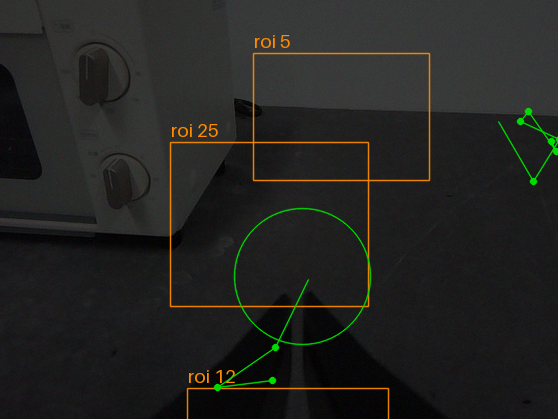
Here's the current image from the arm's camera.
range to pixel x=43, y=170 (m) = 0.330
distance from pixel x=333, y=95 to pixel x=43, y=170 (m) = 0.484
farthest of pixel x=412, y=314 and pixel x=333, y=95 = pixel x=333, y=95
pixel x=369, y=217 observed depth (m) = 0.417
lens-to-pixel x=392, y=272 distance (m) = 0.343
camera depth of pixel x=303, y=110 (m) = 0.703
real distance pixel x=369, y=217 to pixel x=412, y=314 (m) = 0.133
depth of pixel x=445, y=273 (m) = 0.340
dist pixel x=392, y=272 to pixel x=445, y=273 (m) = 0.042
